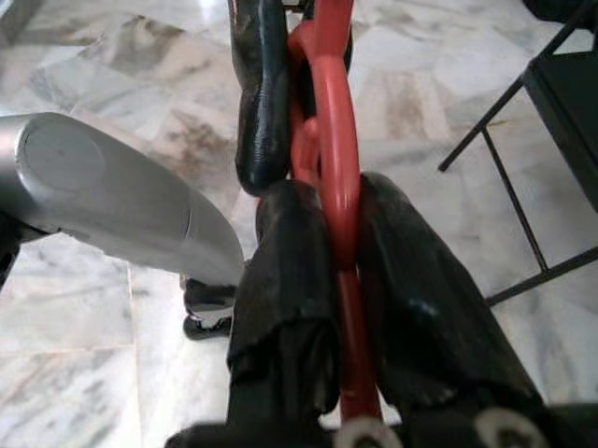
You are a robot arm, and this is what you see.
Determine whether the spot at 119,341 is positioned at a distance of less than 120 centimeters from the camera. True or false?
True
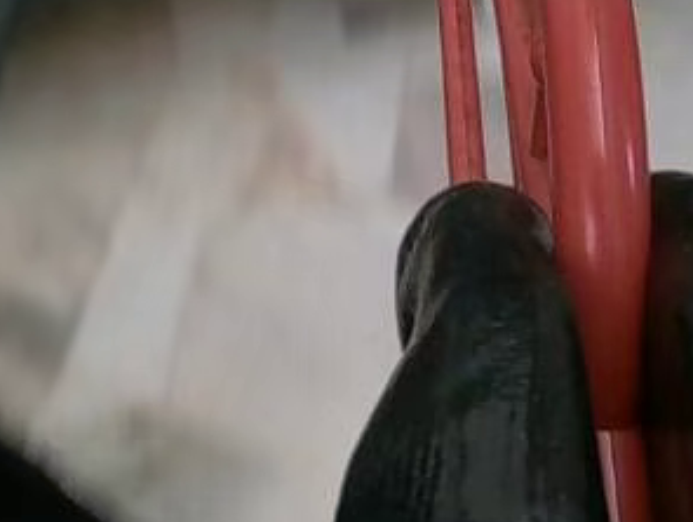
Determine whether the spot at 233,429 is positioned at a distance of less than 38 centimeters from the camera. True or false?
False
